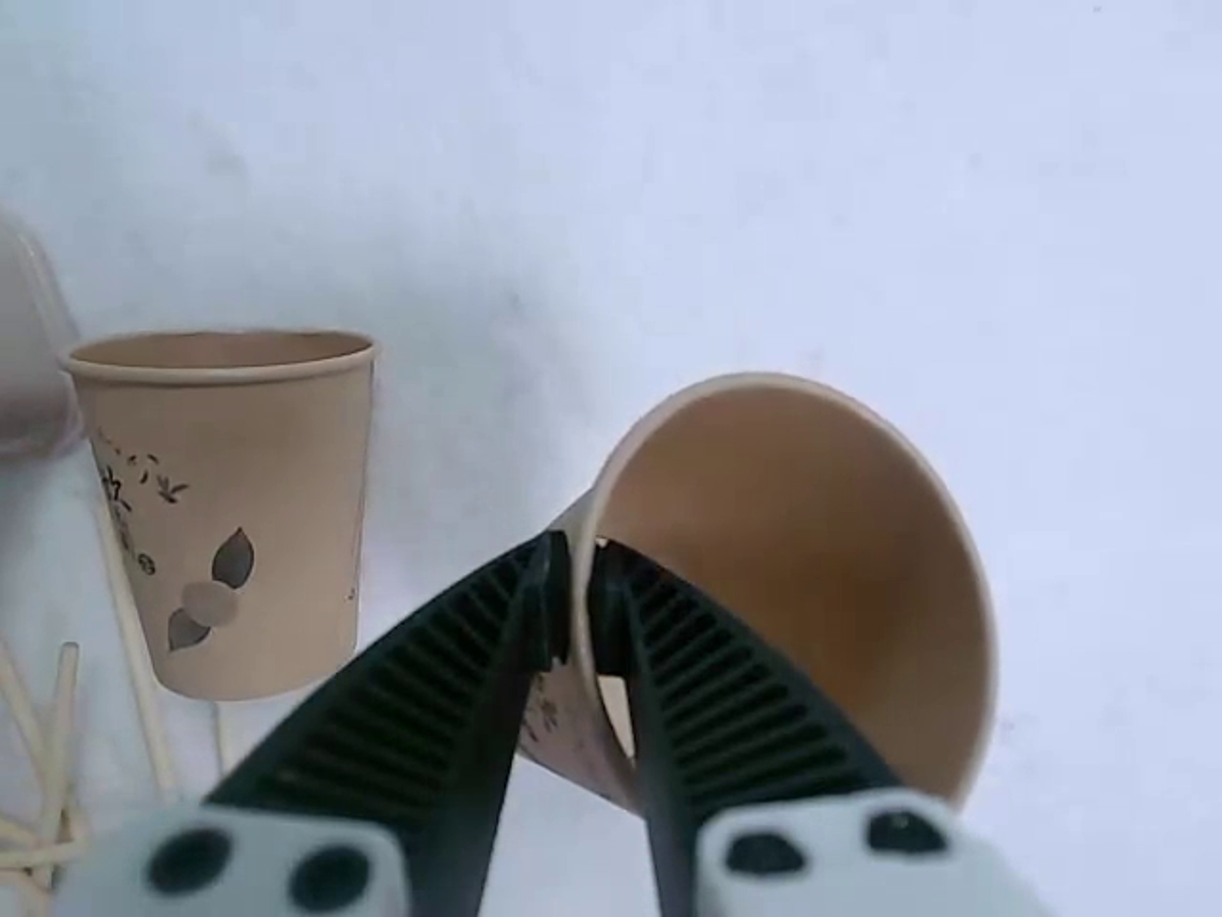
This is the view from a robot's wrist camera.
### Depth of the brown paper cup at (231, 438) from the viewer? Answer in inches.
7.7 in

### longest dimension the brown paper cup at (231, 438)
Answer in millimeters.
103 mm

